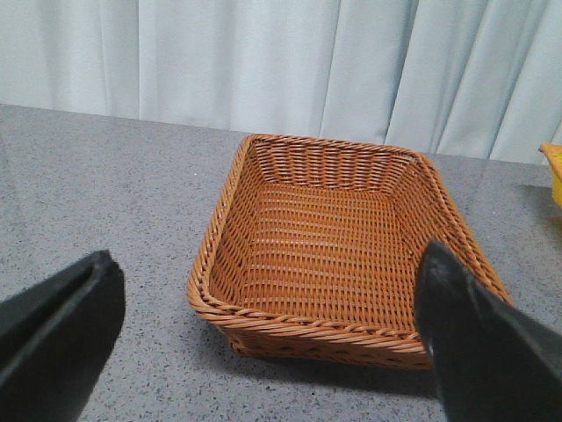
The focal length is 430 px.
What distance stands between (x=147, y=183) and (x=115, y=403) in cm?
31.4

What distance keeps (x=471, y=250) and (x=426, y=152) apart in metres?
0.402

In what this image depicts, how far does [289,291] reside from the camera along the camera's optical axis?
0.389m

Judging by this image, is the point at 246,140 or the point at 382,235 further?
the point at 246,140

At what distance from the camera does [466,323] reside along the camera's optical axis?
0.269 ft

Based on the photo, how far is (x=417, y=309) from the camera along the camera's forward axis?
0.331 ft

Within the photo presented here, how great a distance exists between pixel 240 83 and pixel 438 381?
0.669m

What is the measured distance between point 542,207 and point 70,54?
75.1 centimetres

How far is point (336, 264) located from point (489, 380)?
0.358 meters

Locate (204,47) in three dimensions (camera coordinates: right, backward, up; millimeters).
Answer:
(-123, -684, 228)

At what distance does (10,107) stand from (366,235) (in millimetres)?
640

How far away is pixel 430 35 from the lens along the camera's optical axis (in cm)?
65.5

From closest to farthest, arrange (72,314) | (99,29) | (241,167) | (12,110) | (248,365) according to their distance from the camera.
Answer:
(72,314) → (248,365) → (241,167) → (99,29) → (12,110)

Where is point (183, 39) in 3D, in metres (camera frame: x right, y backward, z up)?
(-0.153, -0.677, 0.238)

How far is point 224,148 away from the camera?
682 mm

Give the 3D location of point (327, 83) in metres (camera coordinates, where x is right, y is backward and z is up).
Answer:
(0.074, -0.701, 0.176)

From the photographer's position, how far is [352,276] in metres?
0.417

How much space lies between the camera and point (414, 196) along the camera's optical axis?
0.512m

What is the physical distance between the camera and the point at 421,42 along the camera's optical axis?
0.660 m

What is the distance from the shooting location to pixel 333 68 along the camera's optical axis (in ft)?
2.249

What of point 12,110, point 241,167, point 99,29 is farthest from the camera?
point 12,110

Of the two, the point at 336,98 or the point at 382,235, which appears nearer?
the point at 382,235
